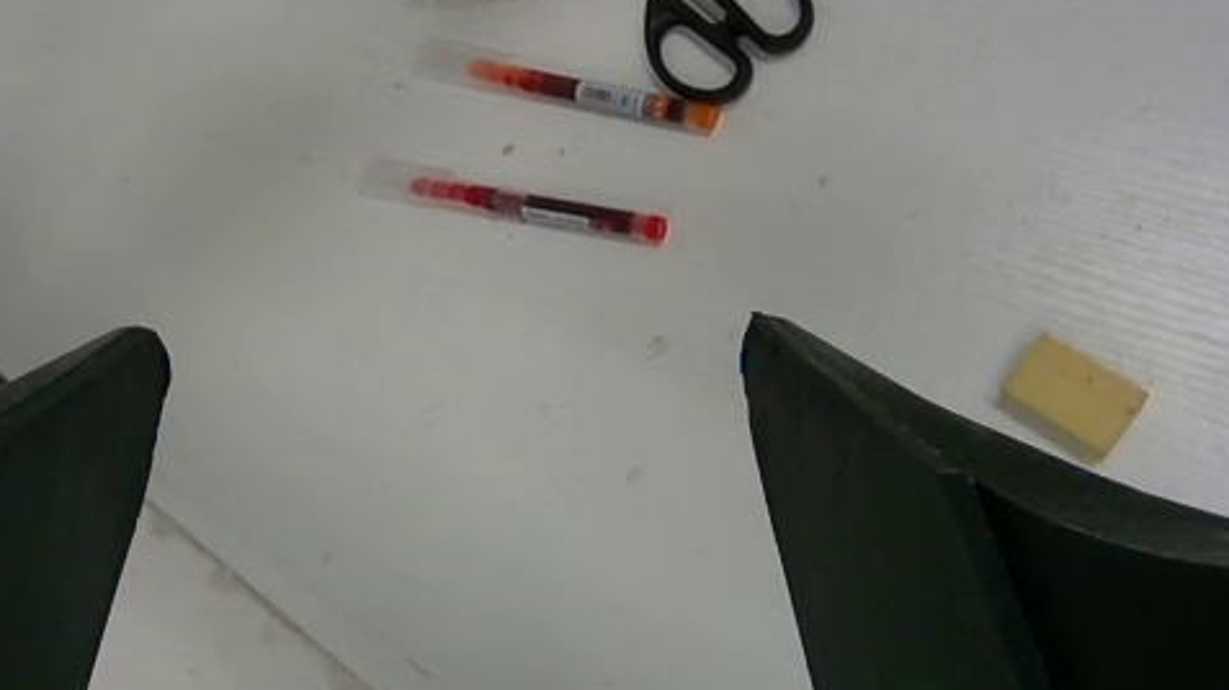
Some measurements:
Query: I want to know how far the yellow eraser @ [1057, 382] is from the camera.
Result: 297 mm
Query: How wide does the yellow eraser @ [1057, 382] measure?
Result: 21 mm
